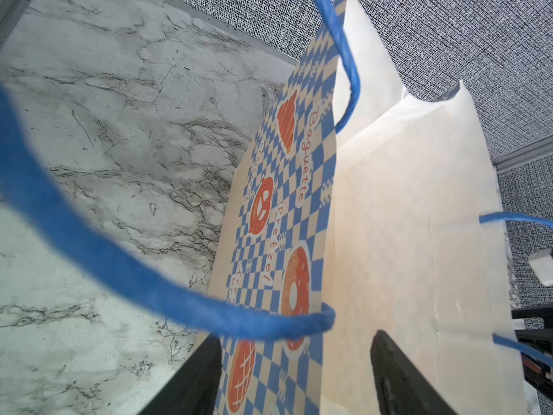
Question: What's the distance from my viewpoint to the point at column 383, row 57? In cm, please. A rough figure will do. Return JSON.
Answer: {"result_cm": 16}

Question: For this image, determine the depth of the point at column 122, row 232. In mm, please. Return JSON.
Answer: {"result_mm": 305}

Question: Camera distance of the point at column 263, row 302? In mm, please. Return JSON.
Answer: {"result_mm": 123}

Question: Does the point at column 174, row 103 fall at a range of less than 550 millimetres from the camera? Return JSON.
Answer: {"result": true}

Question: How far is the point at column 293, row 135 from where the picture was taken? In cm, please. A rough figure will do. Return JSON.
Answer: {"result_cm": 14}

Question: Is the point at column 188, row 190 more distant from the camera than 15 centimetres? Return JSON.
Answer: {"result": true}

